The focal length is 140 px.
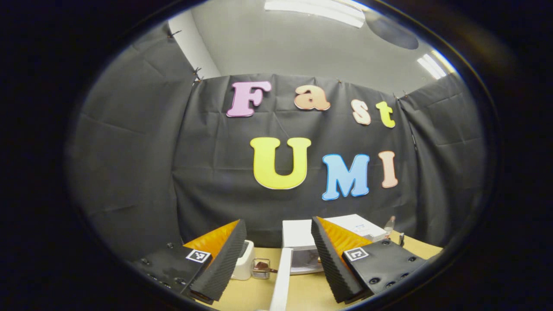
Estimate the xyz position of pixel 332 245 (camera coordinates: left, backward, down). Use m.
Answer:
(-0.044, -0.082, 0.079)

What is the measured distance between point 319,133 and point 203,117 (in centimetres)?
77.5

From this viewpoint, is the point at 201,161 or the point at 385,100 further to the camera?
the point at 385,100

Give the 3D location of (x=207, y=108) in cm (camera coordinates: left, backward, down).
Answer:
(48.7, -82.4, -39.4)

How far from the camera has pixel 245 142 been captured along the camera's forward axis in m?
0.793

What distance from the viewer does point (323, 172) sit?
773mm

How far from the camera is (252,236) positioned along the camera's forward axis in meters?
0.665

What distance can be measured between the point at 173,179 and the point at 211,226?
40.6 centimetres

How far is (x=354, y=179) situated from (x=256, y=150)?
63.9cm

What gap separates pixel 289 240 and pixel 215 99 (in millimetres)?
1043

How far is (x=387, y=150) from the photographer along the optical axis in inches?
32.00

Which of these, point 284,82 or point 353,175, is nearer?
point 353,175

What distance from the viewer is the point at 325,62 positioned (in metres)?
1.632

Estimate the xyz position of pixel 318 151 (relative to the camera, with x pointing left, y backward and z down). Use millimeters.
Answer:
(-252, -802, -43)

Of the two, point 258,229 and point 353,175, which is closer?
point 258,229

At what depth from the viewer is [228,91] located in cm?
87.3

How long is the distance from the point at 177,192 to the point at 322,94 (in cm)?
124.7

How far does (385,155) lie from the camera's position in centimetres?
80.0

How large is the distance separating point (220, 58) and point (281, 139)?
233.1cm

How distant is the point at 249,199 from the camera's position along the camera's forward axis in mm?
709

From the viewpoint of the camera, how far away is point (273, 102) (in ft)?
2.860
